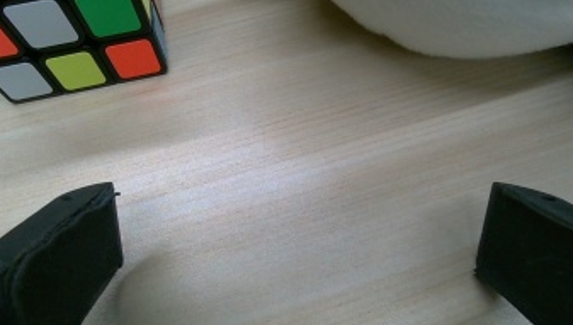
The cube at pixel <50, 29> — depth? approximately 10.6 cm
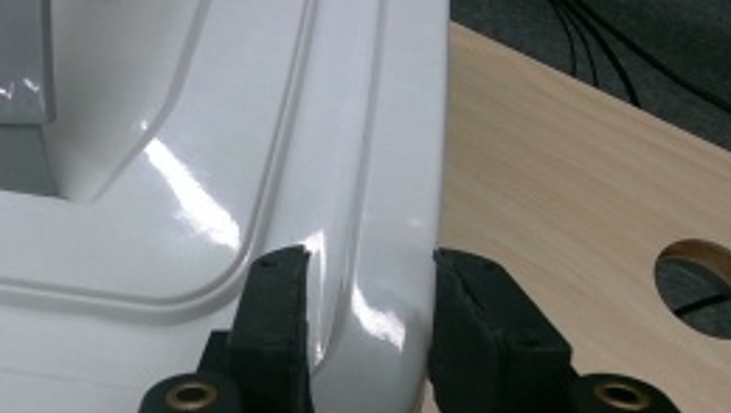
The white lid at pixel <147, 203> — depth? approximately 14.0 cm
